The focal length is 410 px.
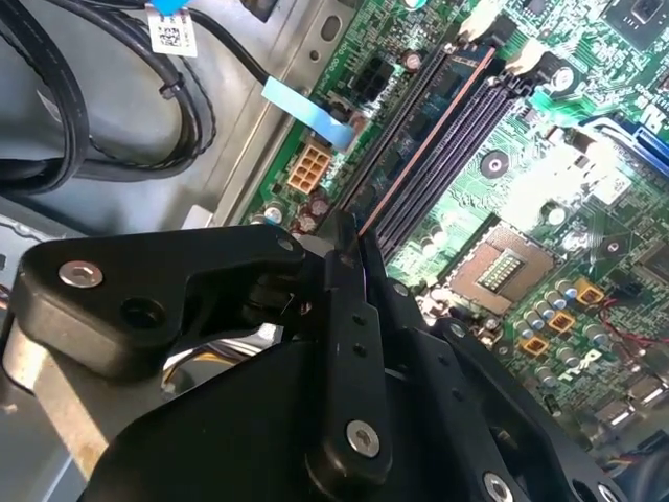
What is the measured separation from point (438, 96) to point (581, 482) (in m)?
0.128

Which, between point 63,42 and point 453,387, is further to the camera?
point 63,42

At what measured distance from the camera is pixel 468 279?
19.9 cm

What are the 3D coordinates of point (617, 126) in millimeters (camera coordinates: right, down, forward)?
(105, -46, 151)

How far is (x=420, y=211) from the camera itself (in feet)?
0.582

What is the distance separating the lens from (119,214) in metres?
0.197

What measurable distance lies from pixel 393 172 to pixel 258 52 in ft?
0.237

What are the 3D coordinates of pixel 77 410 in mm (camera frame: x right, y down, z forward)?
(-38, 24, 61)

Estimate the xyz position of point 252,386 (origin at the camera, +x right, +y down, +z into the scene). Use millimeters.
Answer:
(-14, 24, 72)

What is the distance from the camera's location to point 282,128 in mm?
174

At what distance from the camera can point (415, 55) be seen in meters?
0.143

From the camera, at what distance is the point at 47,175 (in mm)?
164

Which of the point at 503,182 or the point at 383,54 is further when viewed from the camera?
the point at 503,182

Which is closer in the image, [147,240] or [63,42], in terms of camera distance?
[147,240]

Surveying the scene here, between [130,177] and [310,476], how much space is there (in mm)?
159

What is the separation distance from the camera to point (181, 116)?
178 mm

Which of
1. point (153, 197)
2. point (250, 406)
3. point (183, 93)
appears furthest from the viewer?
point (153, 197)

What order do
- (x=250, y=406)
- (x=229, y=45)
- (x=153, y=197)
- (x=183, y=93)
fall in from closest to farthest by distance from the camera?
(x=250, y=406)
(x=229, y=45)
(x=183, y=93)
(x=153, y=197)

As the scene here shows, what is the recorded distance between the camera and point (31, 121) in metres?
0.177

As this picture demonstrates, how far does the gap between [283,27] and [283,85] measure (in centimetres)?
3.5

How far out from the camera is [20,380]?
0.070 m
